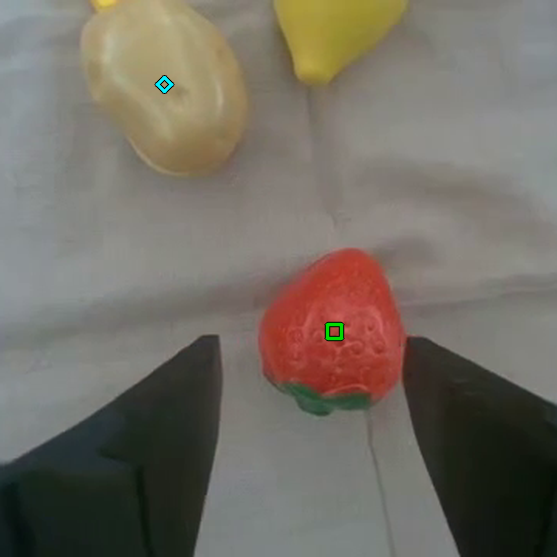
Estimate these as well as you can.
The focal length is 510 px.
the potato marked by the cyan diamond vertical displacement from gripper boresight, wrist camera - Up: 2 in
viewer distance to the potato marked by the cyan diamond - 6 in
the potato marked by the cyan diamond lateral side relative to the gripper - Left
